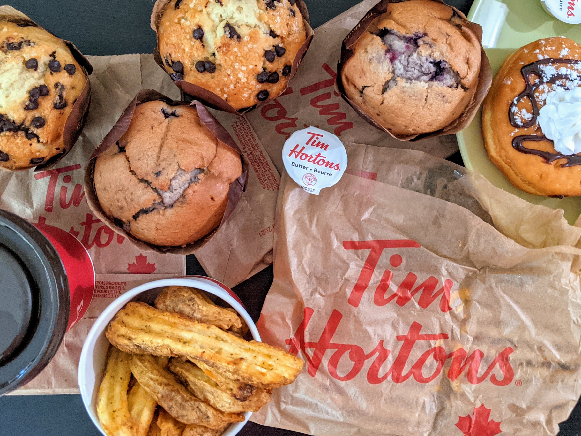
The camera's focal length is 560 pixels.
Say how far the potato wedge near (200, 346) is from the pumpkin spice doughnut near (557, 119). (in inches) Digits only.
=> 8.6
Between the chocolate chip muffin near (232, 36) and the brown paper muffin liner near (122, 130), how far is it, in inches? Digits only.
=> 2.8
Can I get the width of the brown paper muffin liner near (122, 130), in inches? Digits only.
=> 3.3
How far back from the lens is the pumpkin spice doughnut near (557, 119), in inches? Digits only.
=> 11.8
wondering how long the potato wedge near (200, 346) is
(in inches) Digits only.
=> 3.7
